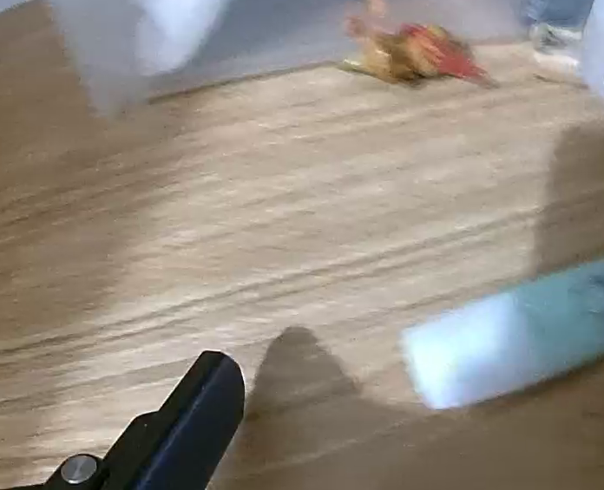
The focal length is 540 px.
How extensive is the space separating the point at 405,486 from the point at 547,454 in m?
0.03

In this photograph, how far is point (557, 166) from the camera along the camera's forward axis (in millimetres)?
149

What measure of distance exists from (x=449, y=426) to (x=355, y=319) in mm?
36

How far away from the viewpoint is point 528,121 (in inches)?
6.32

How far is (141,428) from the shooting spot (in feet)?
0.29

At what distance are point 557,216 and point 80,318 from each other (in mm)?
143

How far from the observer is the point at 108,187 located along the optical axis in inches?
6.90

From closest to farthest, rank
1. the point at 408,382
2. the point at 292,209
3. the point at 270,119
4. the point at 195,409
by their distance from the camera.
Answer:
the point at 195,409, the point at 408,382, the point at 292,209, the point at 270,119

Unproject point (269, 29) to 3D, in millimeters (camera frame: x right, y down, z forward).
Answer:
(-14, -73, 175)

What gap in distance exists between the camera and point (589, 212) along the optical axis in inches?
5.43

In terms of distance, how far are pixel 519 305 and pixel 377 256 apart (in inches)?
1.66

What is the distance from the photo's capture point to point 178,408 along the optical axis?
0.09m

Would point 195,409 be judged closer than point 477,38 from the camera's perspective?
Yes

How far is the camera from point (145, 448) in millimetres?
84

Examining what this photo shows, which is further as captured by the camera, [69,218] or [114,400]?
[69,218]

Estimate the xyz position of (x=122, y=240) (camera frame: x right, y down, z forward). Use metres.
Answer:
(-0.057, -0.001, 0.161)

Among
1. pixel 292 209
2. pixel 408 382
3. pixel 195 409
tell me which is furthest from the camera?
pixel 292 209

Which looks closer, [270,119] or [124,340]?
[124,340]

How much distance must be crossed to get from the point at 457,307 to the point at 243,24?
0.381 feet

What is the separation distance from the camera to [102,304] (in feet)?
0.49

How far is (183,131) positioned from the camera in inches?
7.22

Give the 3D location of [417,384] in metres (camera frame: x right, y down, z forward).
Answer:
(0.026, 0.033, 0.122)

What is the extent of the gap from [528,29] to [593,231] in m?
0.09
